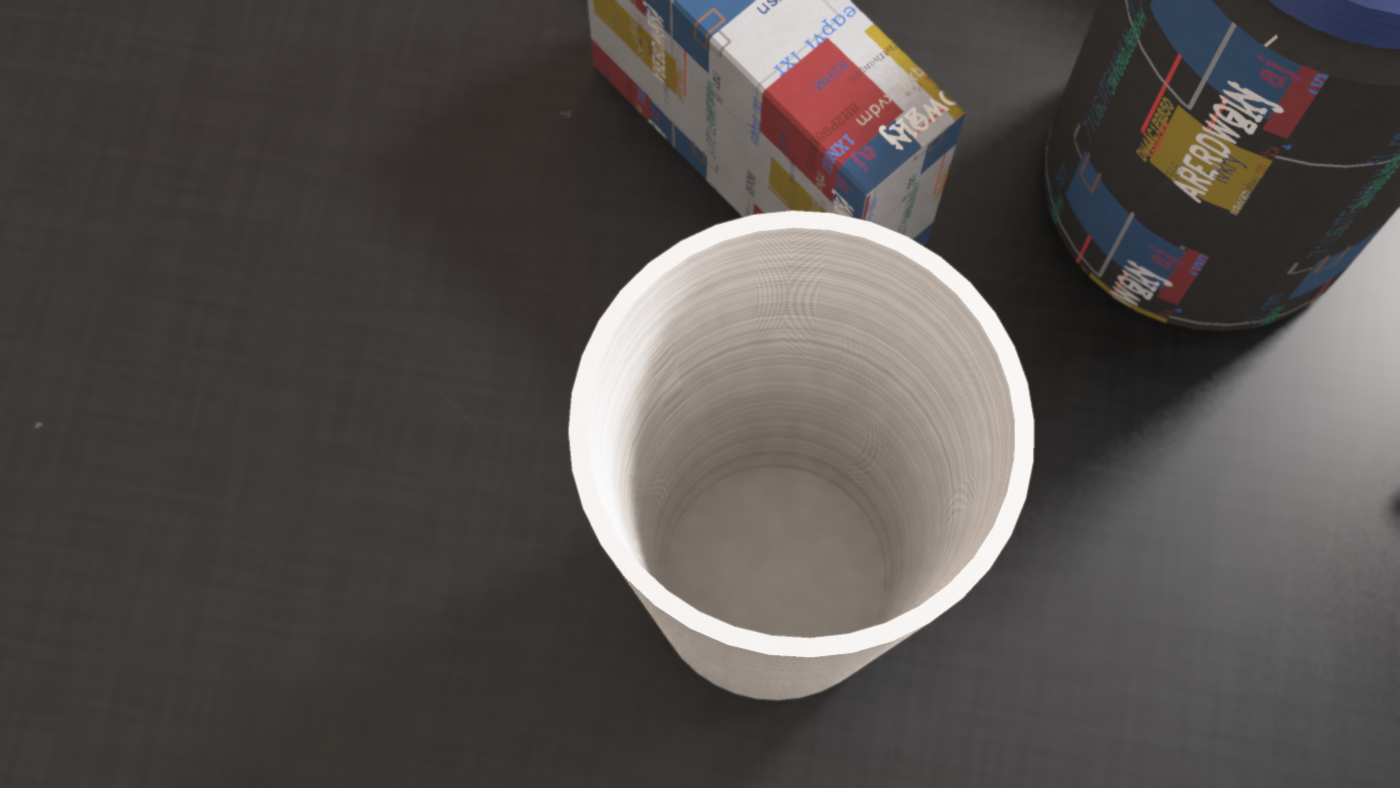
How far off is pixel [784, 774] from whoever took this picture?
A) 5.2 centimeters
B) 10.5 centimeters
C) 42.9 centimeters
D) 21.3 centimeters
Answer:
C) 42.9 centimeters
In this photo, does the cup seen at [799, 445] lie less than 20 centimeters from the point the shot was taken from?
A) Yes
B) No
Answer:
B) No
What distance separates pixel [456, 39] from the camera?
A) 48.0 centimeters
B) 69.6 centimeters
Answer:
A) 48.0 centimeters
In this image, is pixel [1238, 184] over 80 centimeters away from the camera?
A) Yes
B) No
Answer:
B) No
